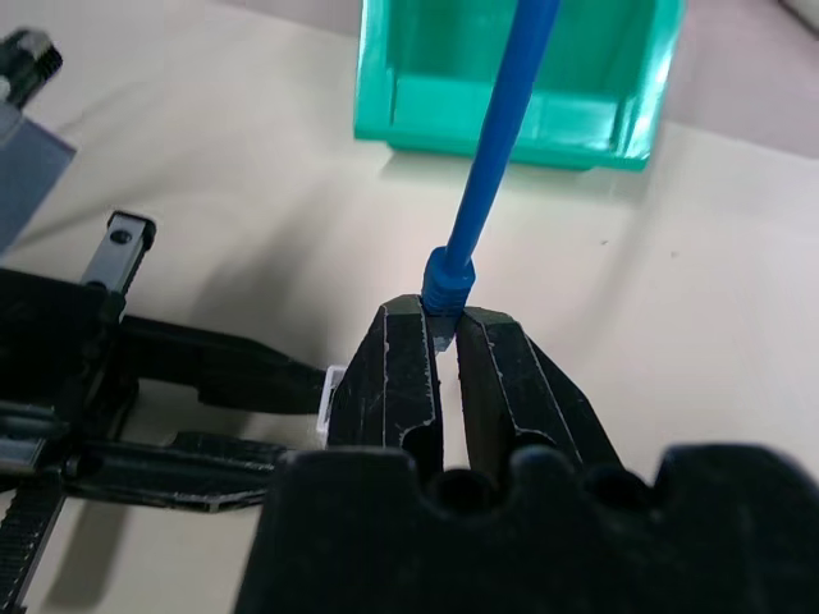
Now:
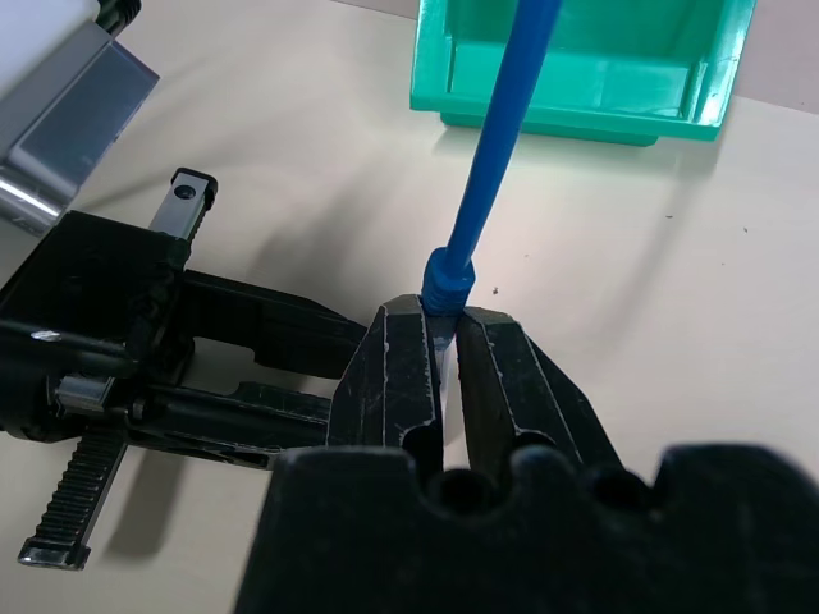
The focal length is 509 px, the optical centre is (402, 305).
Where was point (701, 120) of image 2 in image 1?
[631, 152]
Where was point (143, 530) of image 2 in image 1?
[85, 581]
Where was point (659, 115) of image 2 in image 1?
[592, 148]
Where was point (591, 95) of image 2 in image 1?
[529, 127]
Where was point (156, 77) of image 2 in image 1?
[74, 151]
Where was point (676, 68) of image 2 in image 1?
[606, 103]
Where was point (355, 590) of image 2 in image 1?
on the gripper
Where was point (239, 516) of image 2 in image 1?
[185, 561]
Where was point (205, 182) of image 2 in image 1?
[142, 224]
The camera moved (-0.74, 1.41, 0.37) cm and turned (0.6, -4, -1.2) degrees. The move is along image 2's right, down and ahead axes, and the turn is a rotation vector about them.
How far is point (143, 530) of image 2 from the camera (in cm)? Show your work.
Match in image 1: (85, 581)
Lens distortion: small
Corrected for the turn = (85, 581) rotated by (-0.6, 4, 1.2) degrees = (125, 571)
Disparity in y = 571 − 530 = 41 px
Pixels from centre = 571 − 305 = 266 px
Depth = (focal length × move down − pixels from centre × move ahead) ÷ disparity = (509 × 1.41 − 266 × 0.37) ÷ 41 = (717.69 − 98.42) ÷ 41 = 619.27 ÷ 41 = 15.1 cm
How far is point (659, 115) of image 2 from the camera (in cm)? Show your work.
Match in image 1: (592, 148)
Lens distortion: small
Corrected for the turn = (592, 148) rotated by (-0.6, 4, 1.2) degrees = (636, 154)
Disparity in y = 154 − 115 = 39 px
Pixels from centre = 154 − 305 = -151 px
Depth = (focal length × move down − pixels from centre × move ahead) ÷ disparity = (509 × 1.41 − (-151) × 0.37) ÷ 39 = (717.69 − (-55.87)) ÷ 39 = 773.56 ÷ 39 = 19.8 cm
